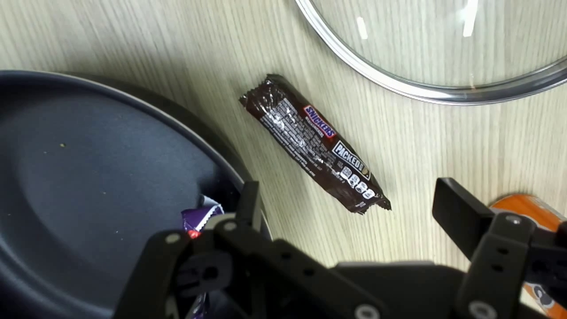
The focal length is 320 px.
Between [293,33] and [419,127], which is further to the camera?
[419,127]

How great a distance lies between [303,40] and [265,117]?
0.195ft

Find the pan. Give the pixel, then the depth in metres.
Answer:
[110,168], 0.259 metres

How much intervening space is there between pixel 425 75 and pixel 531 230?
0.501 feet

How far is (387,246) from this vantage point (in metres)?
0.295

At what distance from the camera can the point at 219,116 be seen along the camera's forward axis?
9.65 inches

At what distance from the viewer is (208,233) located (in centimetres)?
11.5

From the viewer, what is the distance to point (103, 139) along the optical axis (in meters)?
0.249

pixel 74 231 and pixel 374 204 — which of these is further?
pixel 74 231

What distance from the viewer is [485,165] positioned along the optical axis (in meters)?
0.262

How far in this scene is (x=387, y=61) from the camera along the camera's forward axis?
0.228m

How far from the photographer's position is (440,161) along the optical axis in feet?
0.854

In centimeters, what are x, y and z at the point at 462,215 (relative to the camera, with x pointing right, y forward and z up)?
(7.2, 13.2, -2.5)

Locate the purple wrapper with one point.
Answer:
(201, 219)

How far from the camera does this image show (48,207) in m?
0.274

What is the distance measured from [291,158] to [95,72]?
6.15 inches

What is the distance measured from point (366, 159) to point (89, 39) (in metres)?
0.220

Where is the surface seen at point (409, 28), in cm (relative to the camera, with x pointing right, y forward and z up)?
(8.3, 21.9, 8.6)

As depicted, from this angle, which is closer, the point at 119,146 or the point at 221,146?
the point at 221,146
